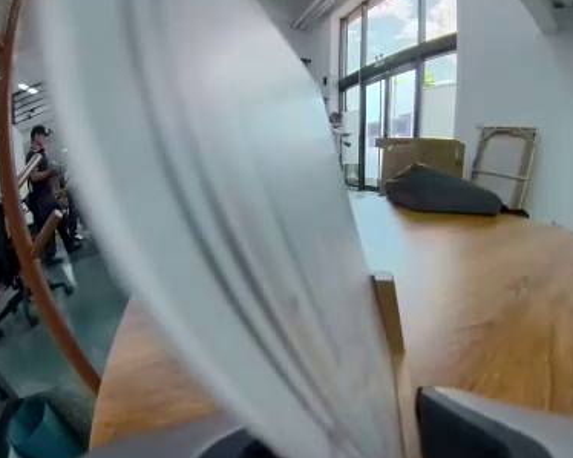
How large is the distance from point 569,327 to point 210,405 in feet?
0.947

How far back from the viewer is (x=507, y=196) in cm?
178.5

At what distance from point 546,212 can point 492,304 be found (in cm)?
273.8

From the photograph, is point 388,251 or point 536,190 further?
point 536,190

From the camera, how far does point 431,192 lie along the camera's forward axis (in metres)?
0.548

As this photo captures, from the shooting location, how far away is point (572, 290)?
0.422 feet

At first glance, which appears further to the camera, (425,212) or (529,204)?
(529,204)

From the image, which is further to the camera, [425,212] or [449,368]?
[425,212]

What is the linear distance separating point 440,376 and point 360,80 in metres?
5.604

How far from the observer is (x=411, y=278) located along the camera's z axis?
0.716ft

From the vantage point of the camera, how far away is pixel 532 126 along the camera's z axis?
151.8cm

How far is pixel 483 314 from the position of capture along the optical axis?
5.39 inches

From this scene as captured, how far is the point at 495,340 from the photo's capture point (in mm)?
107

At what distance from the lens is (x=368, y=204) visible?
26.88 inches

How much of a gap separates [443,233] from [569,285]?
0.237m

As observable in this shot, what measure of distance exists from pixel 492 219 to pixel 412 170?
265 mm

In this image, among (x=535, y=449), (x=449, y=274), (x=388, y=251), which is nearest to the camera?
(x=535, y=449)

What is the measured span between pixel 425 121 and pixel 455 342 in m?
4.216

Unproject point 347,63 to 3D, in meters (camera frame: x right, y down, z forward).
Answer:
(1.103, -3.850, 4.847)

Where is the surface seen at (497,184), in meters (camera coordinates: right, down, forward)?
(2.279, -0.639, 1.922)

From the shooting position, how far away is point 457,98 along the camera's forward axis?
7.854ft

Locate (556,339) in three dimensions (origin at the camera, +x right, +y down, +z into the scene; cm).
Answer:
(20.3, 7.8, 8.3)

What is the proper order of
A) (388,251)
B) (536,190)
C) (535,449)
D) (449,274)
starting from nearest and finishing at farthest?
1. (535,449)
2. (449,274)
3. (388,251)
4. (536,190)
